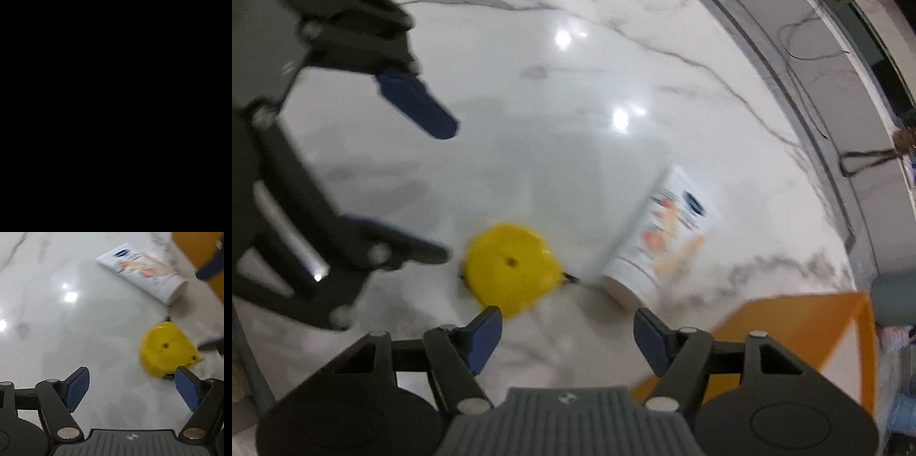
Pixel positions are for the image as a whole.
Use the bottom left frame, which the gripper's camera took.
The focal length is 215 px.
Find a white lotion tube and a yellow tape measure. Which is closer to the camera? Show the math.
White lotion tube: pixel (145, 272), depth: about 24.0 cm
Yellow tape measure: pixel (167, 349), depth: about 18.8 cm
Comparison: 18.8 < 24.0
Answer: yellow tape measure
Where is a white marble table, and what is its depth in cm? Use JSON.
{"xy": [30, 289], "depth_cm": 23.6}
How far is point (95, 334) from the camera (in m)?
0.216
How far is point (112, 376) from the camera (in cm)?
19.5
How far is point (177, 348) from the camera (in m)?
0.188
